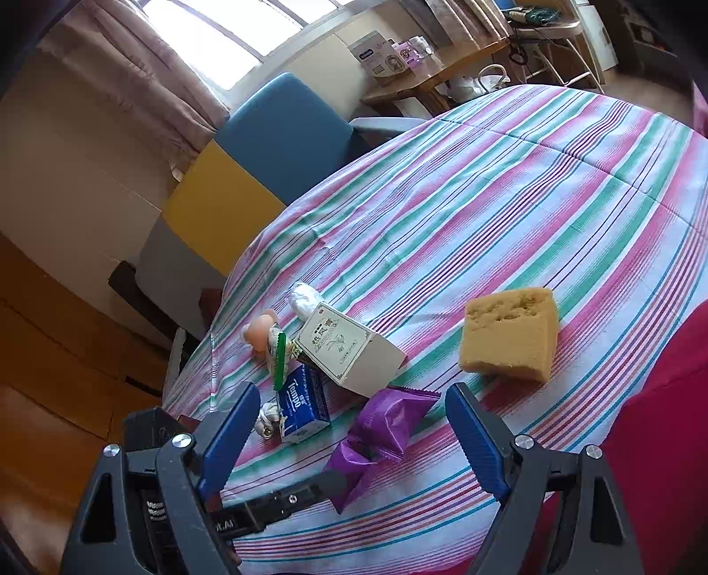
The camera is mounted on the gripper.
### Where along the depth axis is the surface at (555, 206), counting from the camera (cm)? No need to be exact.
Maybe 20 centimeters.

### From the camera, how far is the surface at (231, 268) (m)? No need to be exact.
The camera is 1.00 meters from the surface at (231, 268).

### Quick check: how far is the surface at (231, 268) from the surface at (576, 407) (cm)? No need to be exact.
Best guess: 110 centimeters.

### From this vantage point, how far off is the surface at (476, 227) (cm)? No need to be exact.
I'd say 26 centimeters.

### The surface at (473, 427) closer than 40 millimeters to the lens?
no

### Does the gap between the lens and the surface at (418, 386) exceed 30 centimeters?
no

